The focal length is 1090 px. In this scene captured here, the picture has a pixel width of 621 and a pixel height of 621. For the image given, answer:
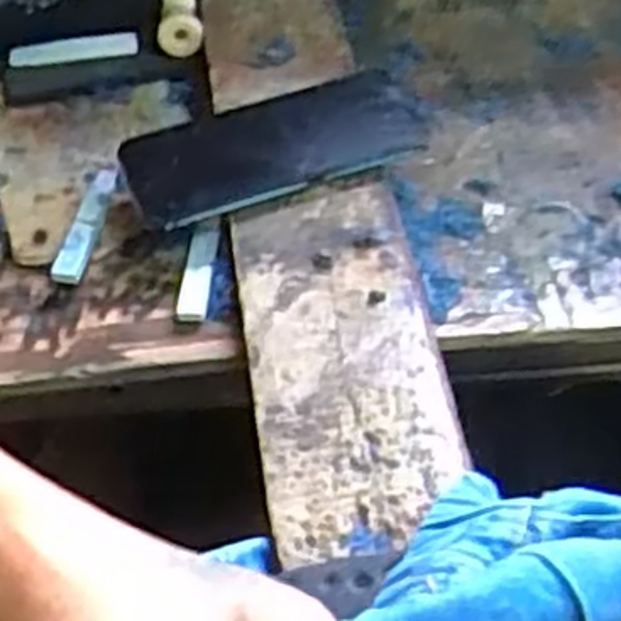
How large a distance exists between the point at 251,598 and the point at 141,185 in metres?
0.345

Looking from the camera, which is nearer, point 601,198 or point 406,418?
point 406,418

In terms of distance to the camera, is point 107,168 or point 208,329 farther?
point 107,168

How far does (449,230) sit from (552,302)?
76 mm

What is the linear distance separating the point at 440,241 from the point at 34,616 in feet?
1.259

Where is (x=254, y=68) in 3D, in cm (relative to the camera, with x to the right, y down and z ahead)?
(-3.5, -15.0, 68.7)

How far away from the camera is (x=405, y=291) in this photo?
561mm

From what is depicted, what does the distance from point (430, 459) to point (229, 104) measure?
0.276 m

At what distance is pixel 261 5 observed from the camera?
29.11 inches

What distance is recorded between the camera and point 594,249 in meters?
0.615

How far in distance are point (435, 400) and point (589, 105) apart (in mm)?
283

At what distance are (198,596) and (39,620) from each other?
0.043 meters

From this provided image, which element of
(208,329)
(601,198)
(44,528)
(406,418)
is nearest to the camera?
(44,528)

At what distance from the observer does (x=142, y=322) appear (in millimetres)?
588

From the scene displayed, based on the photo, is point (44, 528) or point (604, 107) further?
point (604, 107)

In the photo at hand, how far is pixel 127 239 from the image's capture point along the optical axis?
631 millimetres

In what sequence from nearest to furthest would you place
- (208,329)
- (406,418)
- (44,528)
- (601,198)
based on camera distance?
(44,528), (406,418), (208,329), (601,198)

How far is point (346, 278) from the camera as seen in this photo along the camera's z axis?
569 mm

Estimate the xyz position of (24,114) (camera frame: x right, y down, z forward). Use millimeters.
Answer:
(-185, -127, 712)

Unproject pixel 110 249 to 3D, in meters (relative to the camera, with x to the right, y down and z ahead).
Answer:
(-0.114, -0.035, 0.625)

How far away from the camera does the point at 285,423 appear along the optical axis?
51.3 centimetres

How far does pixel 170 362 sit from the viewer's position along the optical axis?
1.881ft

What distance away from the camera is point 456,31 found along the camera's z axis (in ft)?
2.525
